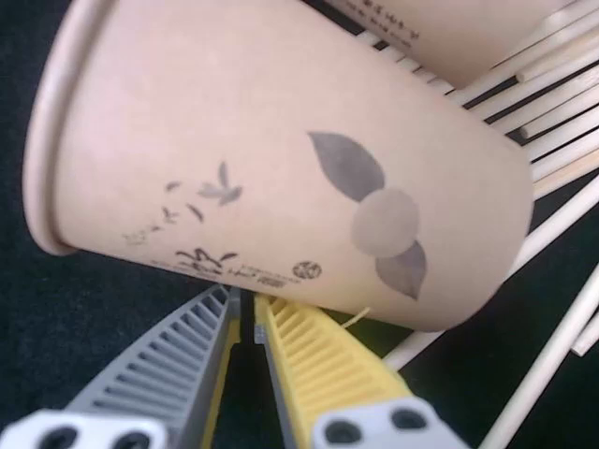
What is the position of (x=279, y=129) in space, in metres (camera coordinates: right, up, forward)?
(-0.002, 0.016, 0.078)

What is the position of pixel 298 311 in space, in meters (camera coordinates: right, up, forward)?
(0.002, -0.024, 0.109)

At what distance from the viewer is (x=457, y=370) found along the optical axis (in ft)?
0.453

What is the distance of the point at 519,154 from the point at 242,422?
4.40 inches

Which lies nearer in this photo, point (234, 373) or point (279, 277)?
point (279, 277)

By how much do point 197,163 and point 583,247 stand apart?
134 mm

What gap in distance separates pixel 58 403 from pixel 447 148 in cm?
13.4

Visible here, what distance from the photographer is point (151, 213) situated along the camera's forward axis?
0.079 metres

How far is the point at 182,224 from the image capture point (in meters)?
0.081

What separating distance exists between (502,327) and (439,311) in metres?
0.052

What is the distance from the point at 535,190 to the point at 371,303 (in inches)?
3.12

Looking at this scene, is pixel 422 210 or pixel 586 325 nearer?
pixel 422 210

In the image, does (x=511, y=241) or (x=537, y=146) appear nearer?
(x=511, y=241)

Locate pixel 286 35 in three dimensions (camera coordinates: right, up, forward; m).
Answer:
(0.000, 0.034, 0.078)

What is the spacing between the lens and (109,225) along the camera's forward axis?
7.9 centimetres

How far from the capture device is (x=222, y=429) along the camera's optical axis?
136 mm

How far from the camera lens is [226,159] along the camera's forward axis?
0.250 feet

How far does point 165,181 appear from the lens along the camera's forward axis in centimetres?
7.5

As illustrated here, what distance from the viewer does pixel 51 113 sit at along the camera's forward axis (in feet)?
0.217

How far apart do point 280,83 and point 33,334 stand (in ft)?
0.365

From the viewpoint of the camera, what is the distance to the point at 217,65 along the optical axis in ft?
0.241
